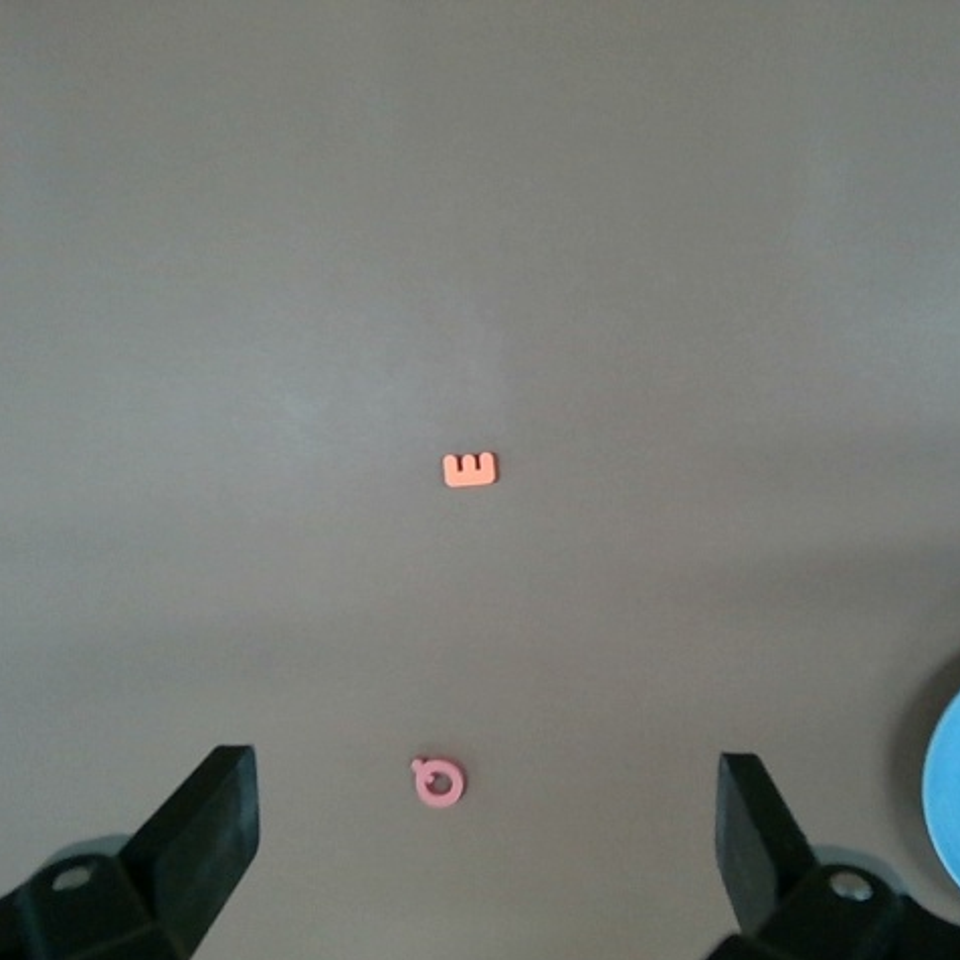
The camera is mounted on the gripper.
1. What is the lateral distance, with direction, from the gripper tips to the blue plate near column 956, row 789? I need it in cm. Reply in plain English.
The lateral move that lines the hand up with the blue plate near column 956, row 789 is 27.1 cm to the right.
2. Along the line the hand is pointing, how far ahead of the fingertips does the blue plate near column 956, row 789 lie? I need it in cm. Reply in plain English.
The gripper's remaining advance to be level with the blue plate near column 956, row 789 is 30.9 cm.
3. In the wrist cam view, is the blue plate near column 956, row 789 up or down from where the gripper points, and by how much? I need it in cm. Reply in plain English.
In the end effector frame, the vertical misalignment between the approach axis and the blue plate near column 956, row 789 is 15.0 cm down.
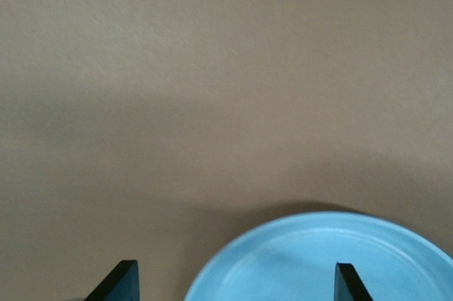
4. What is the lateral distance, with direction, from the gripper tips to the blue plate near column 264, row 273? I need it in cm. Reply in plain English.
The lateral move that lines the hand up with the blue plate near column 264, row 273 is 1.4 cm to the right.
5. Along the line the hand is pointing, how far ahead of the fingertips does the blue plate near column 264, row 273 lie? I need it in cm. Reply in plain English.
The gripper's remaining advance to be level with the blue plate near column 264, row 273 is 5.4 cm.
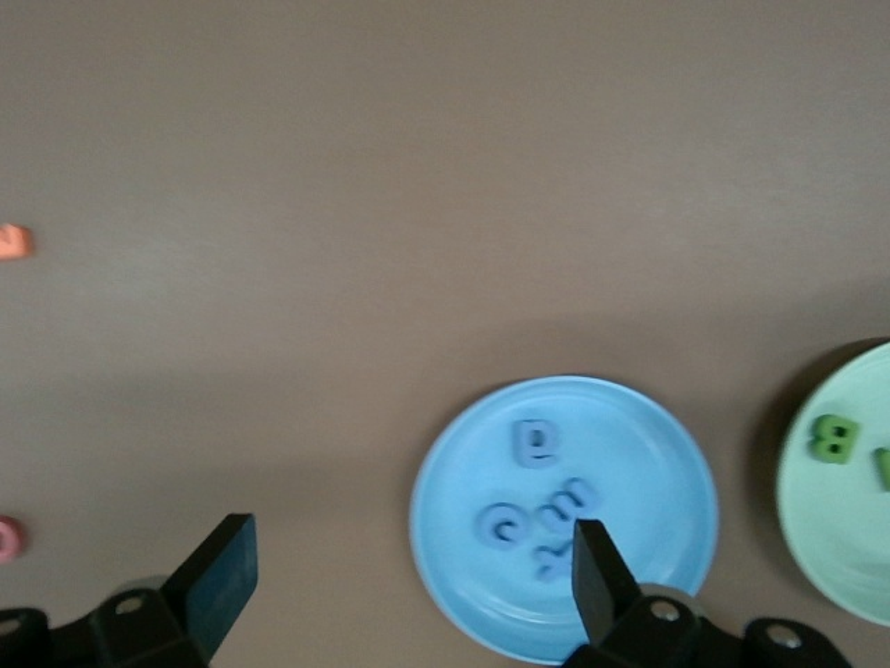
6. What is the lateral distance, with direction, from the gripper tips to the whole blue plate near column 668, row 459? I need it in cm. Reply in plain English.
The lateral move that lines the hand up with the whole blue plate near column 668, row 459 is 15.5 cm to the right.
7. Along the line the hand is pointing, how far ahead of the fingertips does the whole blue plate near column 668, row 459 lie? I need it in cm. Reply in plain English.
The gripper's remaining advance to be level with the whole blue plate near column 668, row 459 is 18.9 cm.
